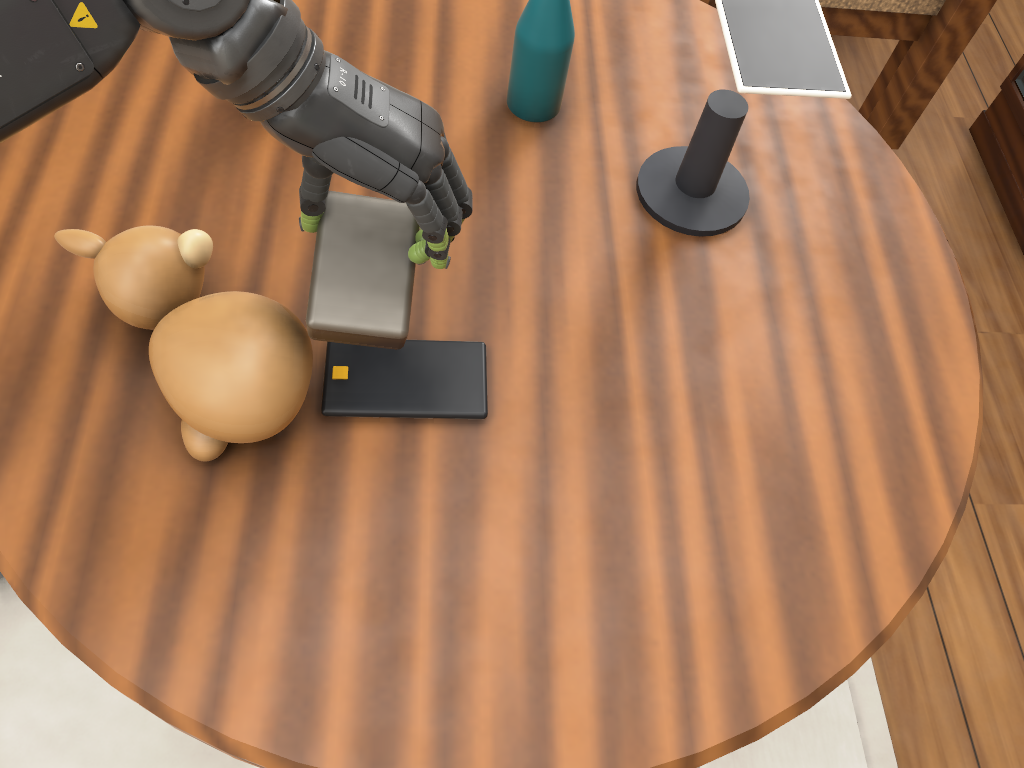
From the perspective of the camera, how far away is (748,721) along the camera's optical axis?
58.1 cm

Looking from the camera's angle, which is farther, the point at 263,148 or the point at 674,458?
the point at 263,148

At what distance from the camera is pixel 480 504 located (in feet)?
2.104

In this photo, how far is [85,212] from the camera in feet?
2.430

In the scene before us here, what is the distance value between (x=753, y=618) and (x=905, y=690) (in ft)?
2.912

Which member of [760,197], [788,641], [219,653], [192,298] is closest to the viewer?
[219,653]

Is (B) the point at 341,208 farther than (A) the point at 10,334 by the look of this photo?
No

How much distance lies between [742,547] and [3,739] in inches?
41.25

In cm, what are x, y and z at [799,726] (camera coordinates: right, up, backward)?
(42.3, -50.4, -125.6)

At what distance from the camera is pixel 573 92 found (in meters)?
0.887

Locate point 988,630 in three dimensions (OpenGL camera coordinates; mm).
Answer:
(777, -402, -1393)

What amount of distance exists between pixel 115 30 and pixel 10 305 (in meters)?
0.388

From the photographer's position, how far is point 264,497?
0.626 metres

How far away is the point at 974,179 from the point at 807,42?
4.987ft

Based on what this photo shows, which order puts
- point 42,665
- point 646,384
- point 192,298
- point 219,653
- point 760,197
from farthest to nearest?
1. point 42,665
2. point 760,197
3. point 646,384
4. point 192,298
5. point 219,653

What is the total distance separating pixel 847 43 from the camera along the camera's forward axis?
2.155m

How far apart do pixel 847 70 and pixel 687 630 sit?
1.899m

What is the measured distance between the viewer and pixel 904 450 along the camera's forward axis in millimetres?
706

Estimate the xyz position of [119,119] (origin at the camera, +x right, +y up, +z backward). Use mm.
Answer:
(-368, 248, -800)

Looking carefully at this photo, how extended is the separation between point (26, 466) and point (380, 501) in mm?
256

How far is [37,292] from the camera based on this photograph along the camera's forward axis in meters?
0.694

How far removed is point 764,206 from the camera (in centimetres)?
83.3

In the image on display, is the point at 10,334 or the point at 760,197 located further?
the point at 760,197
